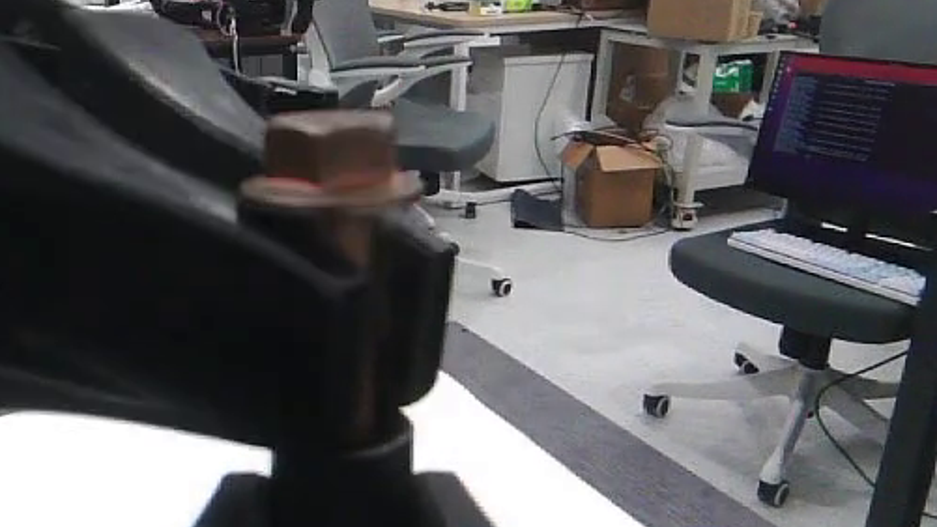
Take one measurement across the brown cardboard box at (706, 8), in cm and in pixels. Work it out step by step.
Actual size ≈ 32.9 cm
Opposite edges: (649, 8), (750, 8)
Apparent size = 750 − 649 = 101 px
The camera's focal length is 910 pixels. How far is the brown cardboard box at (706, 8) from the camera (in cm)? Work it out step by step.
Depth = focal length × actual size / apparent size = 910 × 32.9 / 101 = 296.4 cm
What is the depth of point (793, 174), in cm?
194.4
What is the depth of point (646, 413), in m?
2.117
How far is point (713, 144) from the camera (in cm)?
323.5
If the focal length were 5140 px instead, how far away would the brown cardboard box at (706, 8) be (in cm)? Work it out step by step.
Depth = focal length × actual size / apparent size = 5140 × 32.9 / 101 = 1674.3 cm
